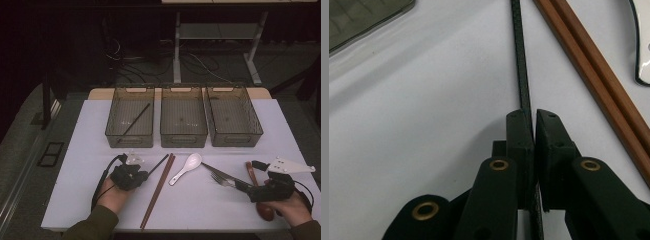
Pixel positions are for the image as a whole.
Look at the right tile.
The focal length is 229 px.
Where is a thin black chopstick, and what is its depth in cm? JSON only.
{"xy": [521, 56], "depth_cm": 13.1}
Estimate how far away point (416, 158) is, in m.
0.11
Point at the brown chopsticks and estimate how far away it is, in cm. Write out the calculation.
Location: (597, 83)
Opposite edges: (596, 101), (621, 85)
Size in pixels = √((621 - 596)² + (101 - 85)²) = 30 px
Physical size ≈ 1.6 cm
Distance = focal length × physical size / size in pixels = 229 × 1.6 / 30 = 12.2 cm
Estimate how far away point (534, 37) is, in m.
0.14
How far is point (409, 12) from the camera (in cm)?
14.1
